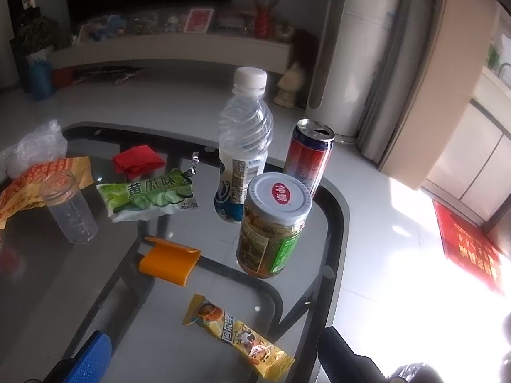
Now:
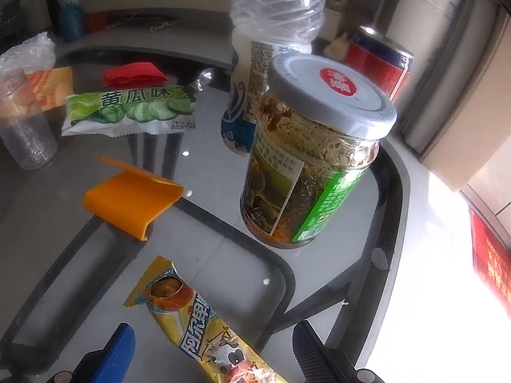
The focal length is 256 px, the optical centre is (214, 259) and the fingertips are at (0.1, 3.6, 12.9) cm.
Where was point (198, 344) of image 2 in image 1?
[231, 334]
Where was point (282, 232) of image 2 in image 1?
[263, 269]
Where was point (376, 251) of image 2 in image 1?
[325, 268]
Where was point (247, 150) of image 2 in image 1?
[235, 220]
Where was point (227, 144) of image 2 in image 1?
[221, 216]
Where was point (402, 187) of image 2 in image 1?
[343, 218]
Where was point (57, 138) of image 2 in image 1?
[97, 220]
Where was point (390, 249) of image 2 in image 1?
[335, 264]
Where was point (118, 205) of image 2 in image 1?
[164, 267]
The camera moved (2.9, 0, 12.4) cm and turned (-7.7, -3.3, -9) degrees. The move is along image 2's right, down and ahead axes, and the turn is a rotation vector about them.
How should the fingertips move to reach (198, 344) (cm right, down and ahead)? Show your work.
Match in image 1: (231, 334)
Lens distortion: small
With the camera's turn undone = (231, 334) rotated by (7.7, 3.3, 9) degrees = (236, 301)
Shift in y = 301 - 344 = -43 px
Pixels from centre = 301 - 259 = 42 px
Depth = (focal length * move down - pixels from centre * move ahead) / shift = (256 * 0 - 42 * 12.4) / (-43) = (0 - 520.8) / (-43) = -520.8 / (-43) = 12.1 cm
Right of the camera = (x - centre x) * depth / focal length = (198 - 214) * 12.1 / 256 = -0.8 cm
Down from the camera = (y - centre y) * depth / focal length = (344 - 259) * 12.1 / 256 = 4.0 cm
From the fingertips = (right, down, depth) - fingertips = (-0.8, 4.0, 12.1) - (0.1, 3.6, 12.9) = (-0.9, 0.4, -0.8) cm
If I closed now, would that point be between the fingertips? yes
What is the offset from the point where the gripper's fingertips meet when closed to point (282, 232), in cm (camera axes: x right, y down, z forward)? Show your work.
Match in image 1: (263, 269)
Lens distortion: too large to triangulate
Estimated depth ~ 14.8 cm
Right of the camera ~ 4.0 cm
Down from the camera ~ -1.7 cm
From the fingertips = (right, down, depth) - fingertips = (4.0, -1.7, 14.8) - (0.1, 3.6, 12.9) = (3.9, -5.3, 1.9) cm
If I closed now, would that point be between the fingertips? no
